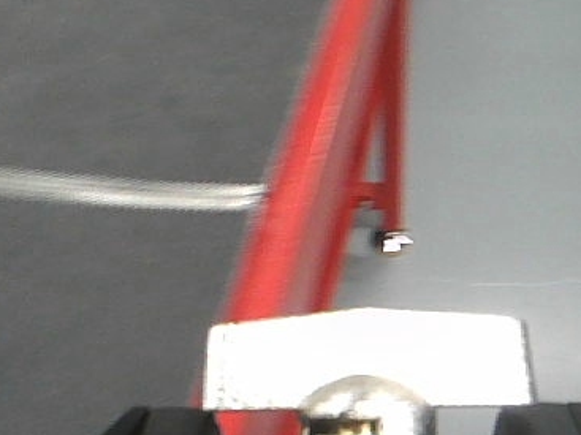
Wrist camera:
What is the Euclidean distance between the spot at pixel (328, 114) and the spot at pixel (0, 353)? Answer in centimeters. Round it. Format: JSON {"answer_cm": 32}
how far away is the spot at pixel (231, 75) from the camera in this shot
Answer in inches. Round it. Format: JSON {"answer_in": 28}
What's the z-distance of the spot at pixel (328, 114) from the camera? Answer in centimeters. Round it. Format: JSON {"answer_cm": 67}
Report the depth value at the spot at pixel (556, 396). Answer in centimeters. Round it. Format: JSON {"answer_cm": 133}
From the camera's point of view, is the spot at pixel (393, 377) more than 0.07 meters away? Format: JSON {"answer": true}
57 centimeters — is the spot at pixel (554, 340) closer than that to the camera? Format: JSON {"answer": false}
